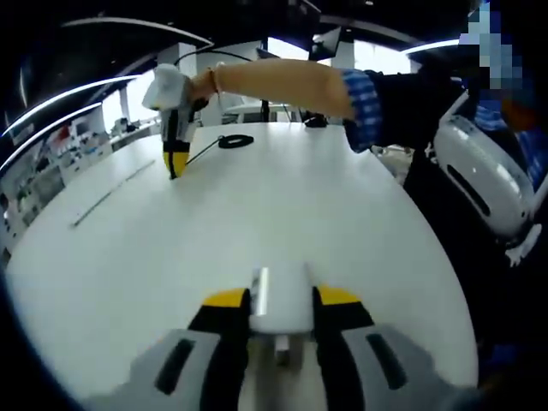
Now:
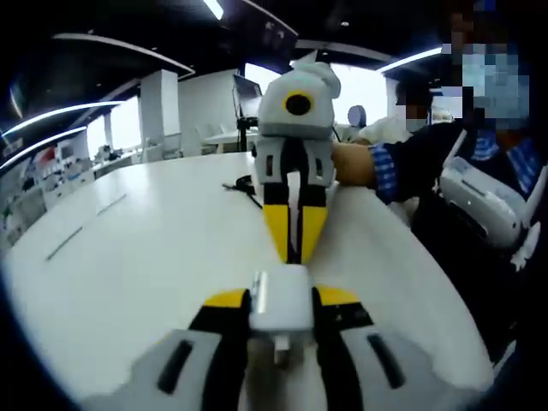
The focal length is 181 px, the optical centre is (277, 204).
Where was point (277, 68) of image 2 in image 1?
[300, 42]
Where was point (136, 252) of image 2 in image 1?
[169, 209]
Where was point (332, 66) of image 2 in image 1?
[356, 43]
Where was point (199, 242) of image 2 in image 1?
[229, 199]
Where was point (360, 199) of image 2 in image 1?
[376, 173]
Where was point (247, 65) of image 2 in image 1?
[270, 39]
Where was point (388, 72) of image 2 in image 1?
[413, 54]
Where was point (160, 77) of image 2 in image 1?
[177, 50]
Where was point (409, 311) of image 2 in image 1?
[409, 271]
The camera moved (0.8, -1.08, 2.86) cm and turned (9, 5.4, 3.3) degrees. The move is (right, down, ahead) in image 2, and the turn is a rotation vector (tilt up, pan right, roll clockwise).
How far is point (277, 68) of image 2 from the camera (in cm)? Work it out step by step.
In image 1: (300, 42)
Lens distortion: too large to triangulate
Depth ≈ 86.5 cm
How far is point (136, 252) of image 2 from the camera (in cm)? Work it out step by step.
In image 1: (169, 209)
Lens distortion: too large to triangulate
Depth ≈ 16.4 cm
